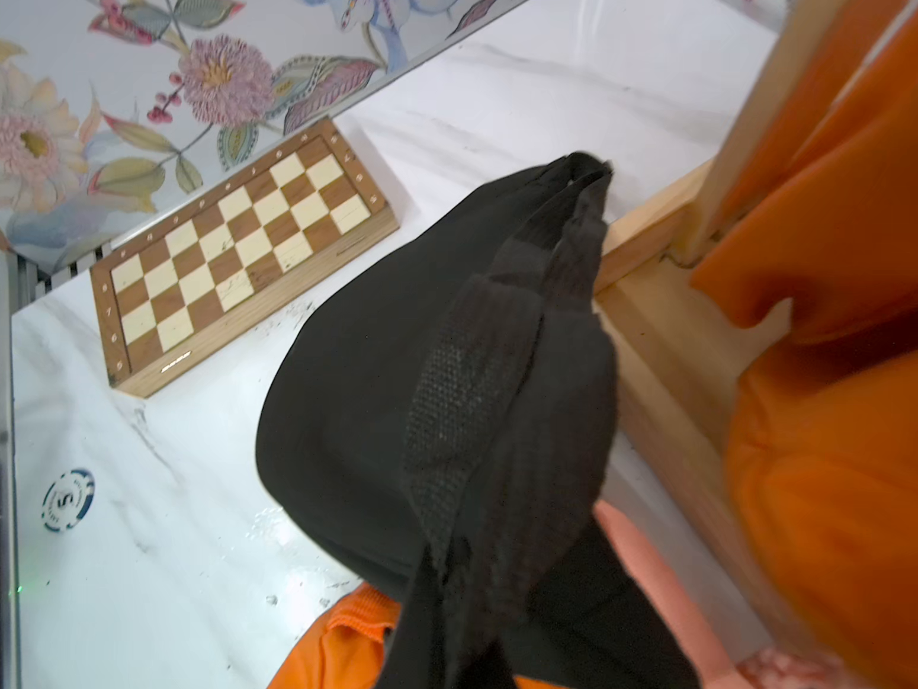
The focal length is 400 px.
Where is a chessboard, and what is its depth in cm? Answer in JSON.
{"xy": [196, 279], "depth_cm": 30.5}
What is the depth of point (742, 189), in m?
0.200
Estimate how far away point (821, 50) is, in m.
0.138
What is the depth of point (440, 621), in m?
0.070
